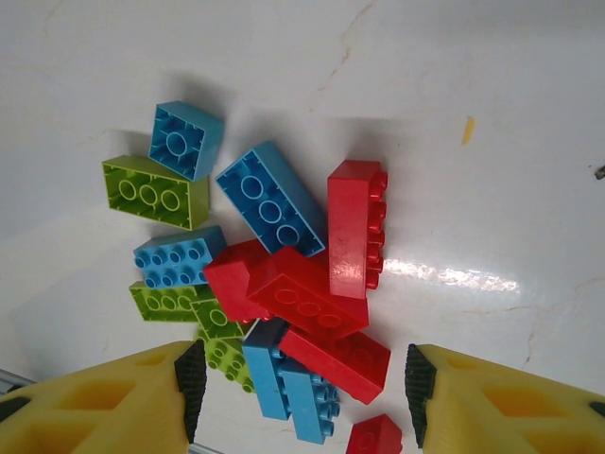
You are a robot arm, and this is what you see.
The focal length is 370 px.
**checking depth order, the point at (583, 23) or the point at (127, 104) nearer the camera?**
The point at (583, 23).

**Determine whether the point at (585, 318) is located at a distance greater than 30 centimetres from the camera.**
No.

**What is the distance between the camera and the point at (565, 161)? A rough figure will do.**
16 centimetres.

**Tell me how far into the scene the point at (438, 265) sits, measured from the camera. A rough figure will do.**
20 centimetres.

**Give me the depth of the point at (507, 258). A rough figure will do.**
19 centimetres.

**Depth estimate for the point at (457, 114), please. A rough figure will do.**
17 centimetres.

